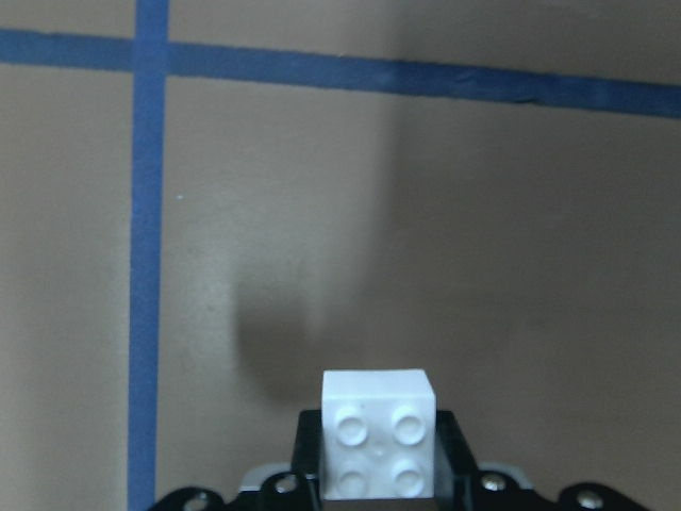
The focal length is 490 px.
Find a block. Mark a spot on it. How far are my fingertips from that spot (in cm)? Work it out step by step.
Where the fingertips would meet: pixel (381, 434), depth: about 16.0 cm
Block: pixel (377, 412), depth: about 13.4 cm
Forward = object depth - fingertip depth = 13.4 - 16.0 = -2.6 cm
Right of the fingertips: about -0.3 cm
Down from the fingertips: about -1.5 cm
Distance = sqrt(forward^2 + right^2 + down^2) = sqrt((-2.6)^2 + (-0.3)^2 + (-1.5)^2) = 3.0 cm
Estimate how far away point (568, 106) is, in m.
0.16
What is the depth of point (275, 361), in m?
0.17
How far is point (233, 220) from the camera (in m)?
0.16
